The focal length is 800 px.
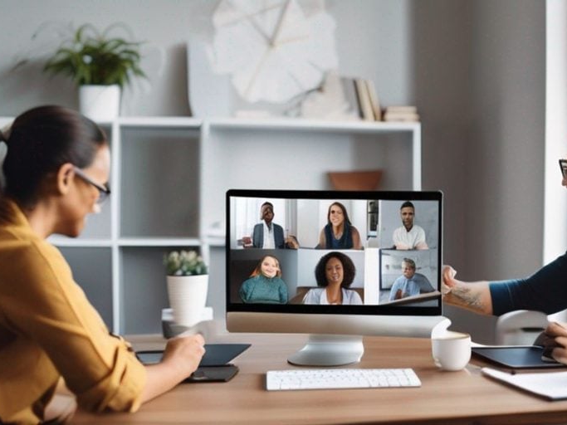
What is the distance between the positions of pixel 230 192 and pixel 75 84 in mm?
1831

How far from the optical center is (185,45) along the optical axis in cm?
369

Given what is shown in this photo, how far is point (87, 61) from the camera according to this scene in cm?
353

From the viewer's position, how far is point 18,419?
4.87ft

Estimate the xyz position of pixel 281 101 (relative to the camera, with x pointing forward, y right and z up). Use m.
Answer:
(3.69, -0.01, 0.51)

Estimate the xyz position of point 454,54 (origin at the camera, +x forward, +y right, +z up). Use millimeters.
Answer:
(3812, 828, 766)

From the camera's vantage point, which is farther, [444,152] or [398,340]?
[444,152]

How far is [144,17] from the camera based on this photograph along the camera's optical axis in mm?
3688

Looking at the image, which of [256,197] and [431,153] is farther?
[431,153]

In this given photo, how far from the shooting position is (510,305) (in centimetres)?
245

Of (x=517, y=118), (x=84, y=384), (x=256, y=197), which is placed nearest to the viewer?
(x=84, y=384)

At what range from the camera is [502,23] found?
11.3 ft

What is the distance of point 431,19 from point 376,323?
2291 millimetres

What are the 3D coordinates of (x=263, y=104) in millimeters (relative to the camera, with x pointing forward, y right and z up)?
(3690, -91, 500)

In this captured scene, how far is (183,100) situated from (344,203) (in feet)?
6.27

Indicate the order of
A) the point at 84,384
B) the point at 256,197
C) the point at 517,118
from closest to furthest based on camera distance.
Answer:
the point at 84,384
the point at 256,197
the point at 517,118

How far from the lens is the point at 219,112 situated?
11.8 ft

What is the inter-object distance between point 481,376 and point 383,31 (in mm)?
2372

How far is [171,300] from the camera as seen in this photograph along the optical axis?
10.3ft

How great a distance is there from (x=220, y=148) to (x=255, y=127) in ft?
0.84

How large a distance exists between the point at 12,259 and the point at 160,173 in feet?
7.39

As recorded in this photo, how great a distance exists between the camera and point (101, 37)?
365 cm
